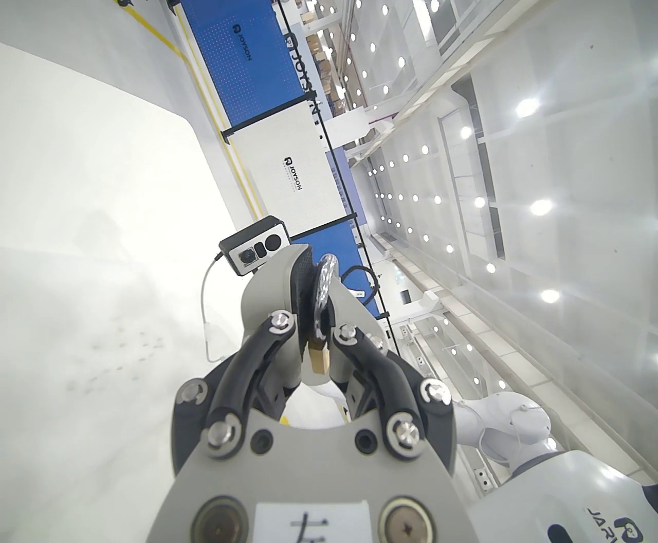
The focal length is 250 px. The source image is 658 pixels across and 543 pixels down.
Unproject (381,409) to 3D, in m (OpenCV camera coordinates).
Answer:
(0.017, 0.038, 0.067)

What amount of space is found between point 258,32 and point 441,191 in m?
4.59

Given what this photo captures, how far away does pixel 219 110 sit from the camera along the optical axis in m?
2.72

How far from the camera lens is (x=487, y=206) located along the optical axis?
441.6 centimetres

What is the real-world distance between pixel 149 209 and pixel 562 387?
6.21m

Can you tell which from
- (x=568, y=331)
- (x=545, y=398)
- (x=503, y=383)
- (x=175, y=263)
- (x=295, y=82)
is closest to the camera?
(x=175, y=263)

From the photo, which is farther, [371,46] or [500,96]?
[371,46]

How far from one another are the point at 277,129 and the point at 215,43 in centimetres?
110.4

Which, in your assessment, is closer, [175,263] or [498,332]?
[175,263]

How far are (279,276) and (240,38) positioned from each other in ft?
11.67

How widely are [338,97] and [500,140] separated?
4026mm

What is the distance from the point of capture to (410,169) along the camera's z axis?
6217 millimetres

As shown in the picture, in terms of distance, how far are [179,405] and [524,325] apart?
5.99 metres

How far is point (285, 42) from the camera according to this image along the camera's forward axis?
98.91 inches

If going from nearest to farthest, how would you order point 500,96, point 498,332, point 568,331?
point 500,96 → point 568,331 → point 498,332

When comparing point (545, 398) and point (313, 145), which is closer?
point (313, 145)

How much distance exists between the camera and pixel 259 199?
3.05m

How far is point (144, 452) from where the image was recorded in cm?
24.6

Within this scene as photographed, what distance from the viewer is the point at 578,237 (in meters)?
3.04

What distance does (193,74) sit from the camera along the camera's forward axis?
96.91 inches

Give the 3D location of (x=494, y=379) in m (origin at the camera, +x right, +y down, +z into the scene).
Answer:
(3.678, 2.264, 4.980)

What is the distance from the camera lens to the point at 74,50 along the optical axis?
1047 mm

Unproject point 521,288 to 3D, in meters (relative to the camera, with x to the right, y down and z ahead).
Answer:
(3.655, 0.302, 4.298)
